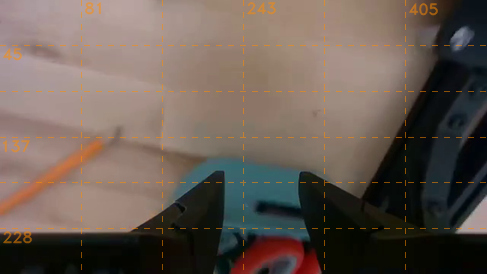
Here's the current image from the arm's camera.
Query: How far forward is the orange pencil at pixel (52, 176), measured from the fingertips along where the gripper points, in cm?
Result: 6.6 cm
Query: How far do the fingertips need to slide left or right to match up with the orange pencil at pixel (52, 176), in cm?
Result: 15.2 cm to the left
